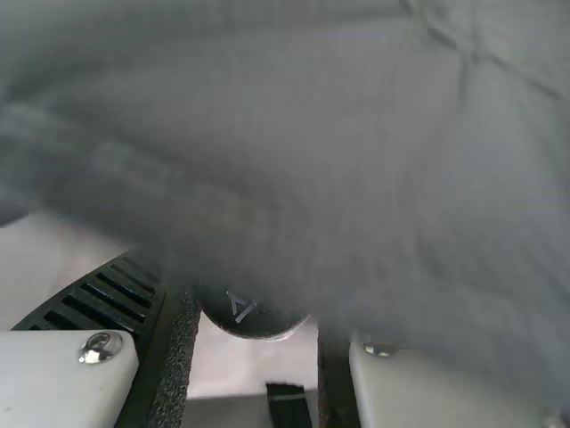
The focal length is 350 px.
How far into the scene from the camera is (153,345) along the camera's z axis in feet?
0.230

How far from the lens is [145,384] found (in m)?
0.063

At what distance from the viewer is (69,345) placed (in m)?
0.062

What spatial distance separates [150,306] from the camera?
0.265 ft

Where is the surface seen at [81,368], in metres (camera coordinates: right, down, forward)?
(-0.034, 0.026, 0.058)

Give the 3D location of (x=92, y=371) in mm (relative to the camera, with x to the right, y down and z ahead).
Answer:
(-33, 27, 58)

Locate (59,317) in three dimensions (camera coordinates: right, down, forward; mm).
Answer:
(-49, 22, 74)

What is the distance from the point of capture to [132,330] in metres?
0.073

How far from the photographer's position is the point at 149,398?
0.198ft

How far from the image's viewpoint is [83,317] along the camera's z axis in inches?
2.94

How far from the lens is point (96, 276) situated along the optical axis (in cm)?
8.7

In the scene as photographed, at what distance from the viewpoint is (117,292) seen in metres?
0.083
